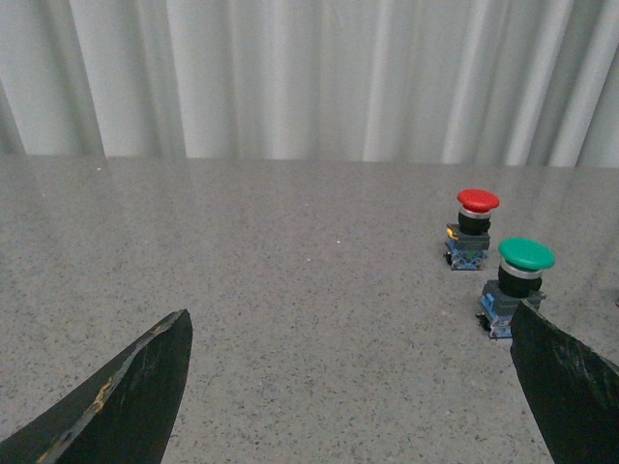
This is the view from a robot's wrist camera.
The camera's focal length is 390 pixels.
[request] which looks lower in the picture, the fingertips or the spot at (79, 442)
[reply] The spot at (79, 442)
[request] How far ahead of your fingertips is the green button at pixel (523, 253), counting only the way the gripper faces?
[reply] Around 6.3 inches
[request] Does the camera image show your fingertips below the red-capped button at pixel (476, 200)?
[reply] Yes
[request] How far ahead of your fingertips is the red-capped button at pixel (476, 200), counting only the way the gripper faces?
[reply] Around 9.8 inches
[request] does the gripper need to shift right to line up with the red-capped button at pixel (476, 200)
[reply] Yes
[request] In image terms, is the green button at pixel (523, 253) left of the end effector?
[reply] No
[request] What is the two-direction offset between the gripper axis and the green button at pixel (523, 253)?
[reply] 5.8 inches to the right, 3.2 inches down
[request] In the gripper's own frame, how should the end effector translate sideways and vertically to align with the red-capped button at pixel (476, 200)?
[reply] 5.8 inches to the right, 3.1 inches down
